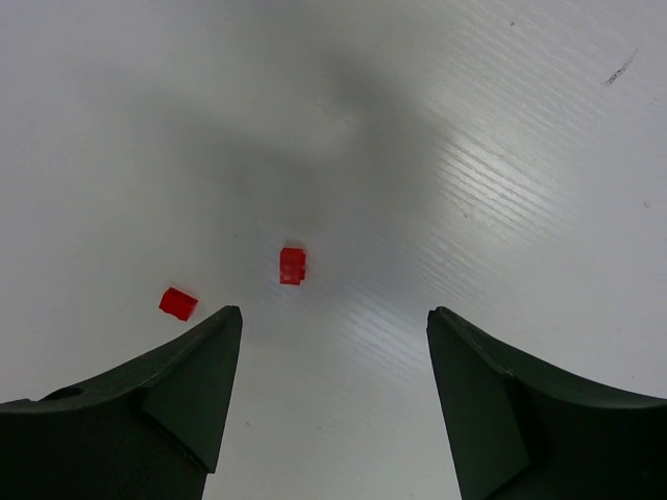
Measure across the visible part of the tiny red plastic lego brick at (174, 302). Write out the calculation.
Physical span ≈ 1.6 cm
Opposite edges: (162, 297), (192, 311)
Span in pixels = √((192 − 162)² + (311 − 297)²) = 33 px
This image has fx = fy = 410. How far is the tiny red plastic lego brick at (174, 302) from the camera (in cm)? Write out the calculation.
Distance = focal length × physical span / span in pixels = 410 × 1.6 / 33 = 19.9 cm
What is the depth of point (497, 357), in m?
0.095
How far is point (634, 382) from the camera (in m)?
0.205
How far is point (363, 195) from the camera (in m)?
0.183
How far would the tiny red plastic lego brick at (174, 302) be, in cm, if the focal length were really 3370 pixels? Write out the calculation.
Distance = focal length × physical span / span in pixels = 3370 × 1.6 / 33 = 163.4 cm
